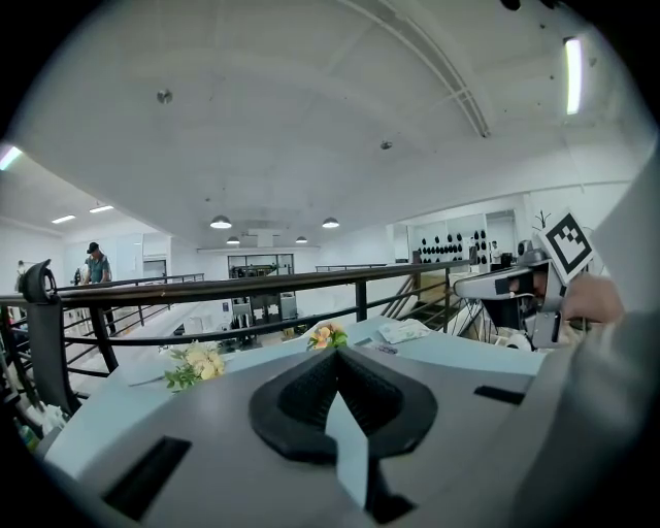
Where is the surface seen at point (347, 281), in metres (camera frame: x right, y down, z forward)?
(0.074, 0.076, 0.847)

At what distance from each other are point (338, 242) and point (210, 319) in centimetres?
570.6

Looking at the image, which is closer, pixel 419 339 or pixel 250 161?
pixel 419 339

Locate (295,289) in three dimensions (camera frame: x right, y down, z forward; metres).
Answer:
(-0.177, 0.103, 0.713)

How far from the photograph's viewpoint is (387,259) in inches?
175.35

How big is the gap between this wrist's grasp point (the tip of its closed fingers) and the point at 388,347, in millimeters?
441

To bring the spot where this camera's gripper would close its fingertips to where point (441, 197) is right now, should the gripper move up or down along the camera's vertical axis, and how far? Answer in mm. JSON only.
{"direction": "up", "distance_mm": 1548}

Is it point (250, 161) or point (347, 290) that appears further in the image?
point (347, 290)

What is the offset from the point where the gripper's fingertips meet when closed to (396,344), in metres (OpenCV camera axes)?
(0.220, 0.228, 0.398)

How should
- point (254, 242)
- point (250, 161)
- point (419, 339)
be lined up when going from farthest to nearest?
1. point (254, 242)
2. point (250, 161)
3. point (419, 339)

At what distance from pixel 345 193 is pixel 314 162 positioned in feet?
5.158

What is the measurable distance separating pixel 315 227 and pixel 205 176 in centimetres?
423.9

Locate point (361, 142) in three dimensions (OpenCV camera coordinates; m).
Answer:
(0.574, -2.556, 2.672)

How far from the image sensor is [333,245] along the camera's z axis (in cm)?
637.8

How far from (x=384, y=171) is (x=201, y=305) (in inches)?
273.36

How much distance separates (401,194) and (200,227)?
20.425 feet

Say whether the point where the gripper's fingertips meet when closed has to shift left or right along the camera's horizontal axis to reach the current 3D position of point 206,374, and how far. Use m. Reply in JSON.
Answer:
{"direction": "left", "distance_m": 0.315}

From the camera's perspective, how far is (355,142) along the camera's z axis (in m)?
2.676

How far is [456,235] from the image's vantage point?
4002 mm

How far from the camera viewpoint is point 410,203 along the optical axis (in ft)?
11.063

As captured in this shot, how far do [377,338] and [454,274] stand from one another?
151.4cm

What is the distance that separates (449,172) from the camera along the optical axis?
2.519 m

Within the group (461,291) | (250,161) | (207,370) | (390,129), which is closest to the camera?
(461,291)

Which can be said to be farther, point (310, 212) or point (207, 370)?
point (310, 212)

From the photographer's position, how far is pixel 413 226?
16.734ft

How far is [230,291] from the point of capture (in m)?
0.561

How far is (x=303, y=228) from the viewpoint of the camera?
6358 mm
